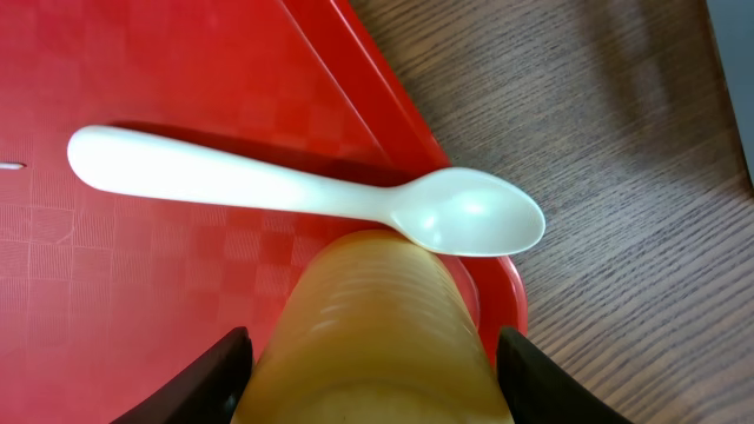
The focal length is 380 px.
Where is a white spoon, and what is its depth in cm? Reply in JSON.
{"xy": [305, 193], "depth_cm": 13.3}
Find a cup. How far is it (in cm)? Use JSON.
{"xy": [377, 336], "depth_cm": 8.5}
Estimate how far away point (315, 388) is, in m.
0.073
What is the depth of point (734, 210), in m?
0.195
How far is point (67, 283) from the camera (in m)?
0.133
